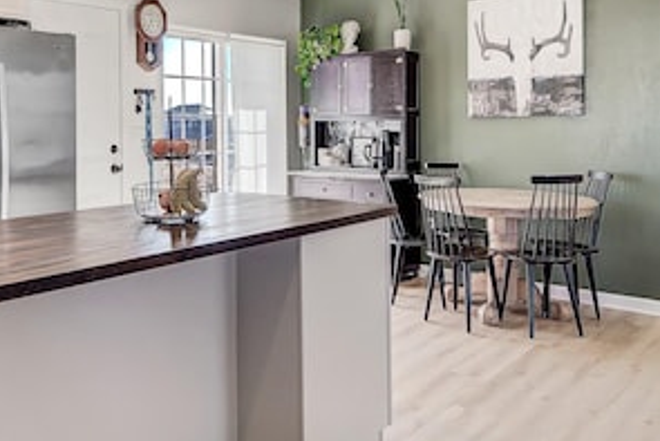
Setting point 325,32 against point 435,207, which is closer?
point 435,207

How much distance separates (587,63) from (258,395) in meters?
3.79

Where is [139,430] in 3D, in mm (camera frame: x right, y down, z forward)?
(-612, 663, 2207)

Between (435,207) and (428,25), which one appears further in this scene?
(428,25)

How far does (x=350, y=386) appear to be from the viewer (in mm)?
2636

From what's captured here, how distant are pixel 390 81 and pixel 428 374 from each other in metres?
2.82

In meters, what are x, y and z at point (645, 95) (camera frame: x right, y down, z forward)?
(2.10, -0.87, 4.99)

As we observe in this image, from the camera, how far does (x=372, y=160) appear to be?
617 cm

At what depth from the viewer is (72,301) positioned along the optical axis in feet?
6.40

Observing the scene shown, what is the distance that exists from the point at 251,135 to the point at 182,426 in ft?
13.5

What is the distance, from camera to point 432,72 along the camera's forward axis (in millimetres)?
5875

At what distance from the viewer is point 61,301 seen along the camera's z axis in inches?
75.6

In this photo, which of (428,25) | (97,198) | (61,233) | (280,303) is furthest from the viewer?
(428,25)

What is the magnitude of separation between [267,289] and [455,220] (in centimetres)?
275

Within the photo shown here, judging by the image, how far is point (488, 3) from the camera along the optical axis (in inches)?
216

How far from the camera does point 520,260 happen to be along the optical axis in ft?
16.4

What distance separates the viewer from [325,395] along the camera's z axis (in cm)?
250

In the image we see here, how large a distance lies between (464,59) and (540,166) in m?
1.04

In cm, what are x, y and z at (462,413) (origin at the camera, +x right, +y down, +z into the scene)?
(57, 85, 333)

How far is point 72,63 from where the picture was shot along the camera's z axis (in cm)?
373

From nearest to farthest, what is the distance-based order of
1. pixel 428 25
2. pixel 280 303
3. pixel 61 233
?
pixel 61 233 → pixel 280 303 → pixel 428 25

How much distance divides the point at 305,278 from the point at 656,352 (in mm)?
2775

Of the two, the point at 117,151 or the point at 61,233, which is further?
the point at 117,151
